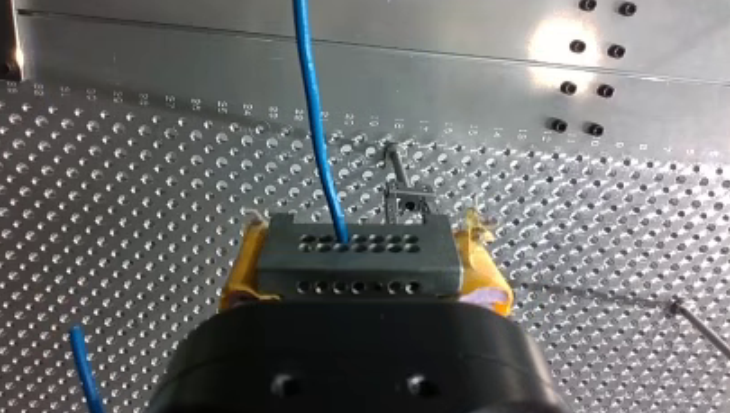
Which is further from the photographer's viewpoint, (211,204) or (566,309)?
(566,309)

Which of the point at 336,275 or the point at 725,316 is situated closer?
the point at 336,275

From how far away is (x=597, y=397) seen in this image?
537 millimetres

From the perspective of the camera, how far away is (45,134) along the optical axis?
0.43 m

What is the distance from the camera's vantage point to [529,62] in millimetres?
420

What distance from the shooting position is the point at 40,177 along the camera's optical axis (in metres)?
0.44

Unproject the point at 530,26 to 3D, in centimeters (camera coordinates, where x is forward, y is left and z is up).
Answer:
(40.8, -12.4, 13.5)

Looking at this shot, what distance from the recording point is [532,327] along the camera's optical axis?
1.656 feet

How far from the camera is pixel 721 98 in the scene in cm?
43.2

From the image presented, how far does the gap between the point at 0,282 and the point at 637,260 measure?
56.3 cm

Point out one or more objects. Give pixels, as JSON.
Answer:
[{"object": "blue cable", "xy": [310, 107]}, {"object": "dark grey connector", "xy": [374, 262]}]

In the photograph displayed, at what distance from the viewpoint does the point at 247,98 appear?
0.42 metres

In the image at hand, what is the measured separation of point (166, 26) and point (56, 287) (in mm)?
253

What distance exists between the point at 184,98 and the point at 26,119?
0.13 metres

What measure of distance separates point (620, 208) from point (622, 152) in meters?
0.05

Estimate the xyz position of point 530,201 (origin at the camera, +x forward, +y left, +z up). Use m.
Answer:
(0.459, -0.140, 0.005)

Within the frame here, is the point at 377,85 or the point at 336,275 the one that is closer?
the point at 336,275

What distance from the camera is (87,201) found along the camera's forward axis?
0.45m
